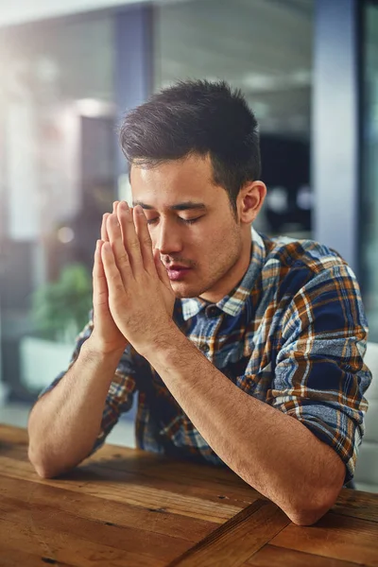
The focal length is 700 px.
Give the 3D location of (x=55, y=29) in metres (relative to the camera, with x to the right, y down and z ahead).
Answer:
(-0.83, -1.57, 4.36)

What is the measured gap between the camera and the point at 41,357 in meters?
4.35

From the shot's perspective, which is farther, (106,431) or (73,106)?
(73,106)

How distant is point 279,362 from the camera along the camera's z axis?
140cm

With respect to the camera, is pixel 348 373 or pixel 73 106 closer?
pixel 348 373

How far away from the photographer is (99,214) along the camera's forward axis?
4.21 m

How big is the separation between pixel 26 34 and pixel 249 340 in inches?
140

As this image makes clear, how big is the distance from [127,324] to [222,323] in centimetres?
30

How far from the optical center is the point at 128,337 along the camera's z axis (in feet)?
4.33

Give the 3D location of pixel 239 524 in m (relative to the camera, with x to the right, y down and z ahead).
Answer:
(0.08, 0.39, 1.14)

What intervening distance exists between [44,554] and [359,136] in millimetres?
2582

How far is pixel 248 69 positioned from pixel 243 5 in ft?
5.44

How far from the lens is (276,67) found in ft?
20.9

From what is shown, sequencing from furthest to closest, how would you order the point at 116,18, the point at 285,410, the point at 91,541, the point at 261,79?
the point at 261,79
the point at 116,18
the point at 285,410
the point at 91,541

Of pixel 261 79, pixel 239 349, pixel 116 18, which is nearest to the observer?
pixel 239 349

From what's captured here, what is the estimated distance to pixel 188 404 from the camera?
1237 millimetres

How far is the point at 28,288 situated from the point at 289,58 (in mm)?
3072

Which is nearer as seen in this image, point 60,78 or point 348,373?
point 348,373

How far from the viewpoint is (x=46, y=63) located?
4.46 meters

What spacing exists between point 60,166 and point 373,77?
203 centimetres

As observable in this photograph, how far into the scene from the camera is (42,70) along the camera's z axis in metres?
4.46

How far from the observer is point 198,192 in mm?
1433

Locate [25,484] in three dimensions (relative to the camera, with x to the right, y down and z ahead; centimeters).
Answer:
(-32, 39, 137)
